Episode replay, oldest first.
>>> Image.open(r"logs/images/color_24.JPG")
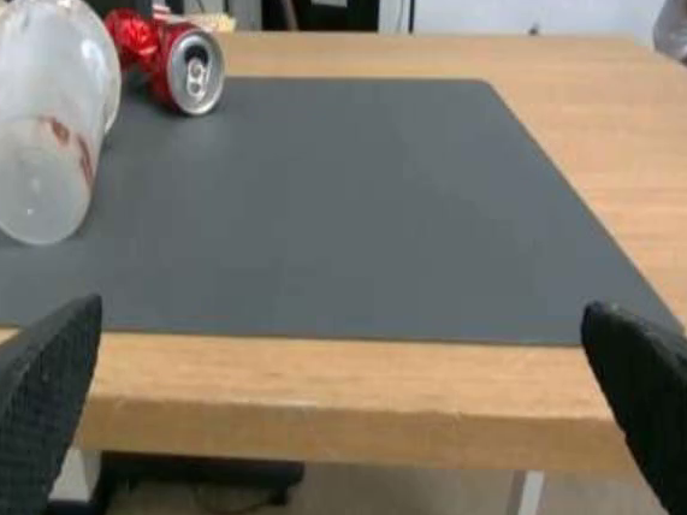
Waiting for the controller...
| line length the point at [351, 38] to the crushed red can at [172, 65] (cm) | 35.2 |
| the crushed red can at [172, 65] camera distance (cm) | 47.3 |
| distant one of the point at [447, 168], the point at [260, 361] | point at [447, 168] |
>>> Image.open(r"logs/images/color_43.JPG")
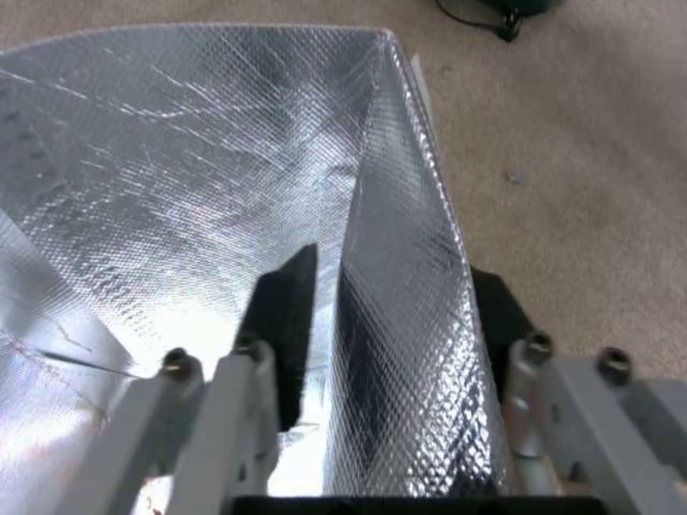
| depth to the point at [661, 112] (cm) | 58.2 |
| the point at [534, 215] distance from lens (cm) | 45.4 |
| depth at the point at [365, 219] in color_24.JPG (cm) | 33.4 |
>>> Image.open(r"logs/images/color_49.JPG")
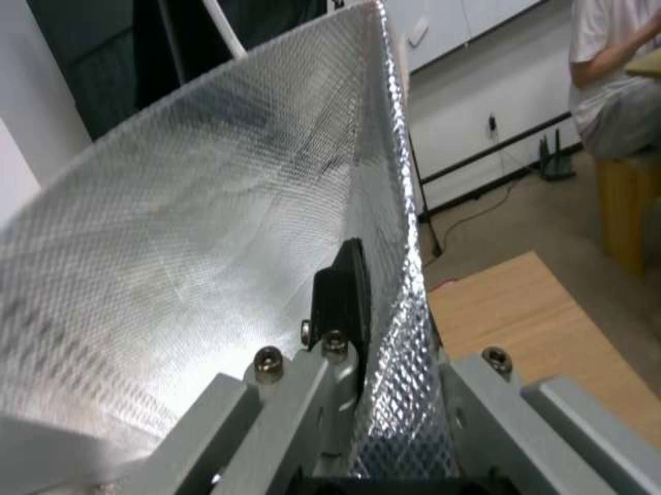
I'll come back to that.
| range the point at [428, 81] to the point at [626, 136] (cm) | 134.6 |
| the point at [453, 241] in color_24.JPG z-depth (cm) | 31.3 |
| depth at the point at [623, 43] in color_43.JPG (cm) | 67.4 |
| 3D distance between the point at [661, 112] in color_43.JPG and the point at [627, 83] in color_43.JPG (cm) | 6.6 |
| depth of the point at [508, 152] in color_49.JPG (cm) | 253.4 |
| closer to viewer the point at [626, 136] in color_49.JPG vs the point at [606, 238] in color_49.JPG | point at [626, 136] in color_49.JPG |
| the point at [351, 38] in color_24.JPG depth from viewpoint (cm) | 77.7 |
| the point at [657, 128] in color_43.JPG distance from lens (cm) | 56.1 |
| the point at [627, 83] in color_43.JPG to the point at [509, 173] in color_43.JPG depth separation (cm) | 12.7 |
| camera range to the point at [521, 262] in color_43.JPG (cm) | 41.7 |
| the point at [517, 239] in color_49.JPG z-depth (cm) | 201.7 |
